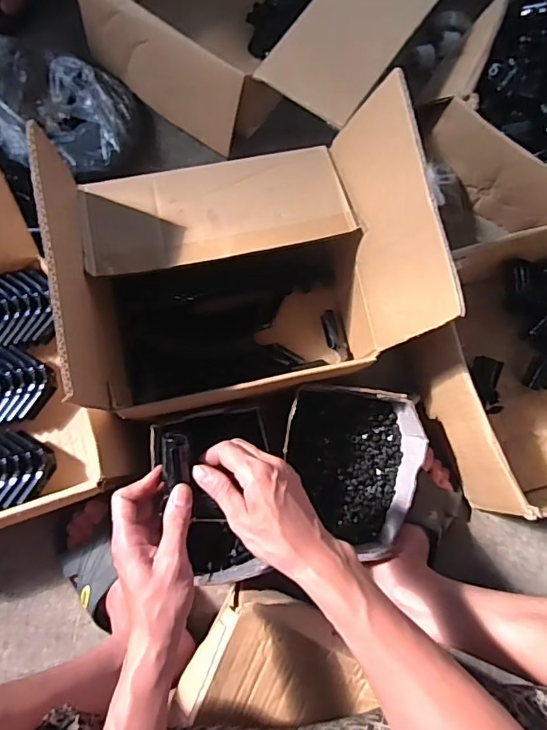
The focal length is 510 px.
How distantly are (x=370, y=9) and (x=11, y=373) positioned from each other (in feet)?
2.066

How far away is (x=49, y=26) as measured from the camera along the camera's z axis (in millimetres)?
794

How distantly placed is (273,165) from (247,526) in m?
0.424

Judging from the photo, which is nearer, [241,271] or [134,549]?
[134,549]

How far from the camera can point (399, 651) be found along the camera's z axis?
0.380m

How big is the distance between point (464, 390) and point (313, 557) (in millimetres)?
297

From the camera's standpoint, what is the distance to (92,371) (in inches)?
19.99

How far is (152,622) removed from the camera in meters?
0.401

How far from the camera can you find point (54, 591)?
657 millimetres

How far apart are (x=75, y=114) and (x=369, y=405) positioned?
23.88 inches

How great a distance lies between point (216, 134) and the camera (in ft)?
2.362

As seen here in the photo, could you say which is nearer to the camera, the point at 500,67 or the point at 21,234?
the point at 21,234

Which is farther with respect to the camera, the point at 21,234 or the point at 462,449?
the point at 462,449

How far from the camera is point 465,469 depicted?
0.660m

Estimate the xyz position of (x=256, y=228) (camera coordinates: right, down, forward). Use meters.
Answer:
(-0.019, -0.154, 0.574)

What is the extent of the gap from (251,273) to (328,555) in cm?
42.6

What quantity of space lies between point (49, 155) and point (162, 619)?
1.416 ft

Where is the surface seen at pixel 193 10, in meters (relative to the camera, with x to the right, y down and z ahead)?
(-0.131, -0.575, 0.825)

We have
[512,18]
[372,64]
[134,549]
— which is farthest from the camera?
[512,18]

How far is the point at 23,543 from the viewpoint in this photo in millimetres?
646

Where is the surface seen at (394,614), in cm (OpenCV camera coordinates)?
(9.5, 19.5, 39.8)

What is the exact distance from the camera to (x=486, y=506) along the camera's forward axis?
0.653 meters

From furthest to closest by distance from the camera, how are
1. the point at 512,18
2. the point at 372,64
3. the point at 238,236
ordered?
the point at 512,18
the point at 372,64
the point at 238,236
